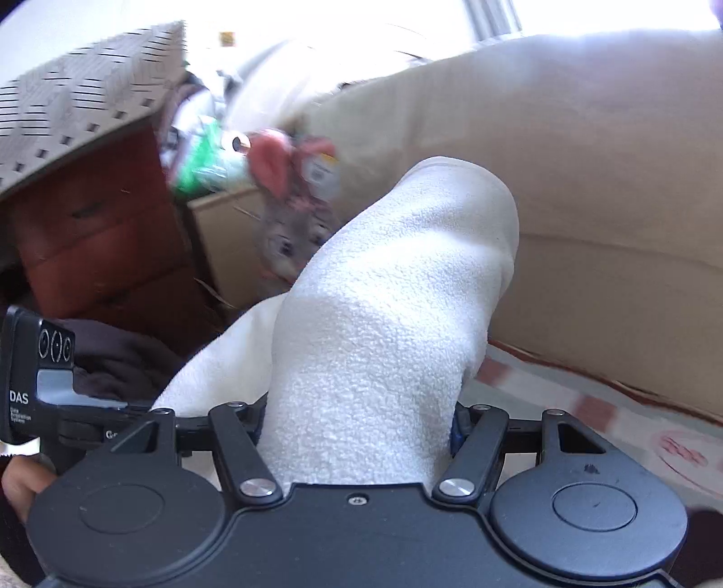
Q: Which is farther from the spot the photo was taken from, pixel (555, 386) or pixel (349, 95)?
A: pixel (349, 95)
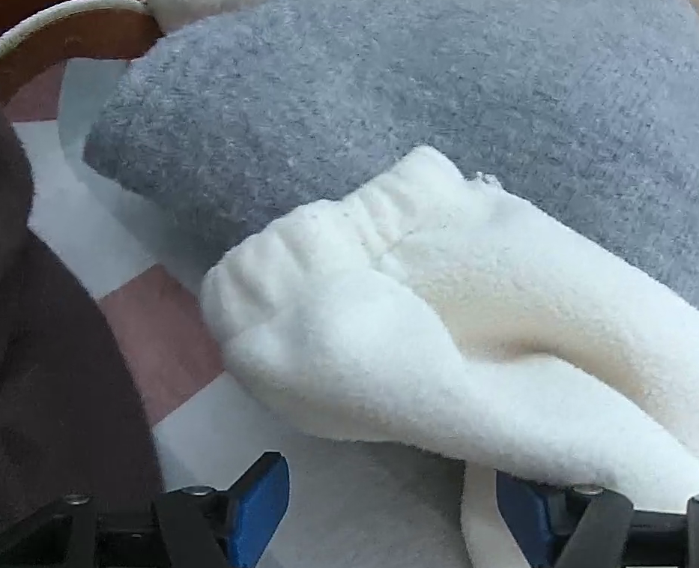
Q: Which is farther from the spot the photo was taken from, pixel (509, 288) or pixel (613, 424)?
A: pixel (509, 288)
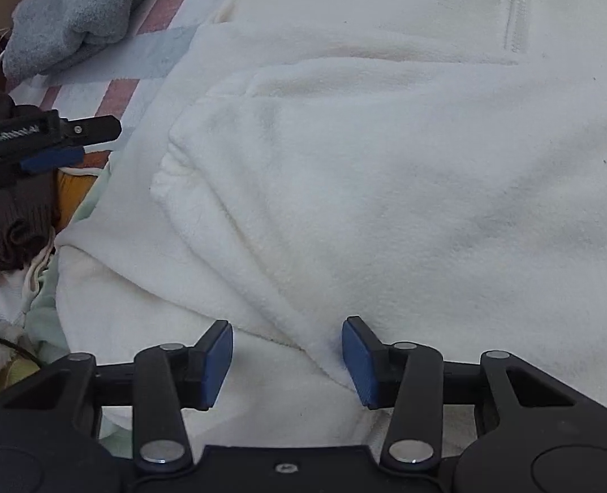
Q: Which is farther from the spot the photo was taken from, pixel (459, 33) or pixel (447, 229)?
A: pixel (459, 33)
